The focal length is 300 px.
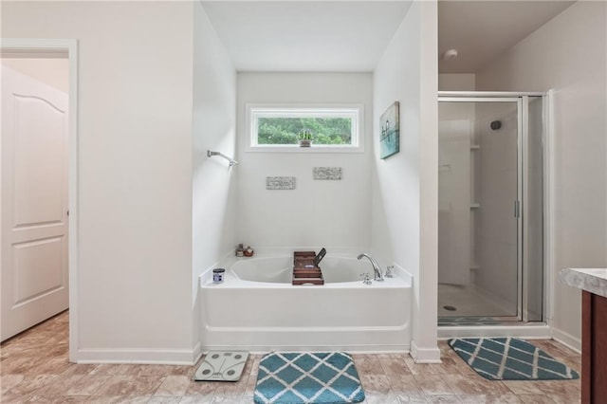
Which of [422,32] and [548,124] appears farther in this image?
[548,124]

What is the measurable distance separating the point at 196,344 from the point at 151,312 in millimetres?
358

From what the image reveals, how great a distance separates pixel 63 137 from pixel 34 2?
1.12 meters

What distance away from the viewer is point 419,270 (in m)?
1.92

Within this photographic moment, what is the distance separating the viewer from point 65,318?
2568 mm

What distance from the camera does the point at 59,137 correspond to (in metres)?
2.60

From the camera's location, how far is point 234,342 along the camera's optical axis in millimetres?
2018

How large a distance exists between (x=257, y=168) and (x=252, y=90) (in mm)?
801

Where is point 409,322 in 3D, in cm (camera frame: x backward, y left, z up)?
(-204, -72, -83)

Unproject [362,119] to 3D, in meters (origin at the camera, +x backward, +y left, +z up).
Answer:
(-3.10, -0.62, 0.85)

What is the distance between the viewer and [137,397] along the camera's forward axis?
5.11 ft

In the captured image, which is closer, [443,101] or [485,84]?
[443,101]

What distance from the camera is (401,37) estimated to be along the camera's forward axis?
86.8 inches

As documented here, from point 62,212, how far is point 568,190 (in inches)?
161

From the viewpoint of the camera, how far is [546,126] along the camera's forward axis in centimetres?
227

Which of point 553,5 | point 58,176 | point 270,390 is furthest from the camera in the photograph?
point 58,176

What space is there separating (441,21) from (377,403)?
2.57 metres

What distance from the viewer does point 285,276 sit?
9.55ft

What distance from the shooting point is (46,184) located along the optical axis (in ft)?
8.22

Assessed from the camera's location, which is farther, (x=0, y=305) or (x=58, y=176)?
(x=58, y=176)

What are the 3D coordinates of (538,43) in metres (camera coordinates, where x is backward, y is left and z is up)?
(-2.36, -1.86, 1.26)

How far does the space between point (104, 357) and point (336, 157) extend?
2.47m

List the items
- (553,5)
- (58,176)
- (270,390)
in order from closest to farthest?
(270,390) < (553,5) < (58,176)
